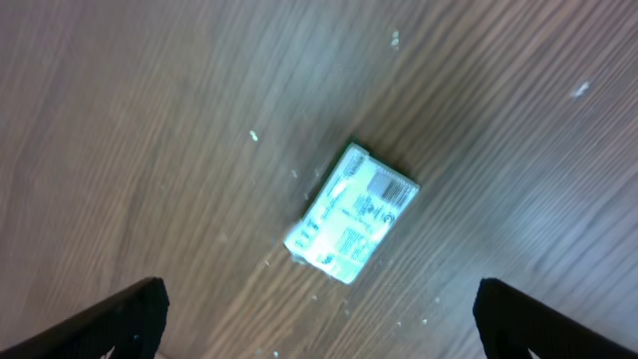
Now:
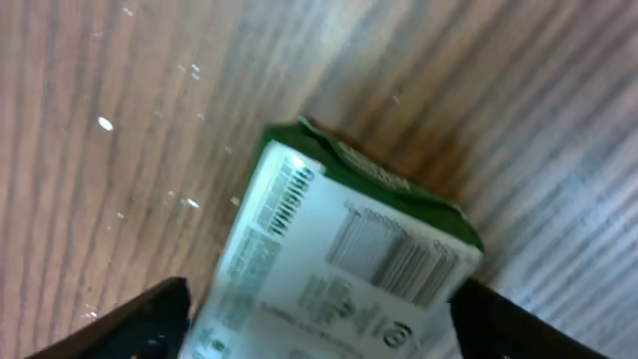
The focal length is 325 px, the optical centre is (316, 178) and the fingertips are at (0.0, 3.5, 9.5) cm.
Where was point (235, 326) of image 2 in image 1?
[324, 218]
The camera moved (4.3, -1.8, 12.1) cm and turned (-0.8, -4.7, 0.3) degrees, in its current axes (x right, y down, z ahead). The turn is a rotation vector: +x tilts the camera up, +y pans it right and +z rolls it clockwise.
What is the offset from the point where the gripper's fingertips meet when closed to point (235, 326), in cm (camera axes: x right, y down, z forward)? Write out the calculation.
Same point in image 1: (324, 218)
Lens distortion: small
Corrected for the turn = (324, 218) rotated by (0.8, 4.7, -0.3) degrees = (351, 213)
Parallax in x = 351 - 235 = 116 px
Pixels from centre = 351 - 316 = 35 px
Depth = (focal length * move right - pixels from centre * move ahead) / parallax = (325 * 4.3 - 35 * 12.1) / 116 = (1397.5 - 423.5) / 116 = 974 / 116 = 8.4 cm
Right of the camera = (x - centre x) * depth / focal length = (235 - 316) * 8.4 / 325 = -2.1 cm
Down from the camera = (y - centre y) * depth / focal length = (326 - 178) * 8.4 / 325 = 3.8 cm
From the fingertips = (right, down, depth) - fingertips = (-2.1, 3.8, 8.4) - (0.0, 3.5, 9.5) = (-2.1, 0.3, -1.1) cm
If I closed now, would that point be between the fingertips? maybe
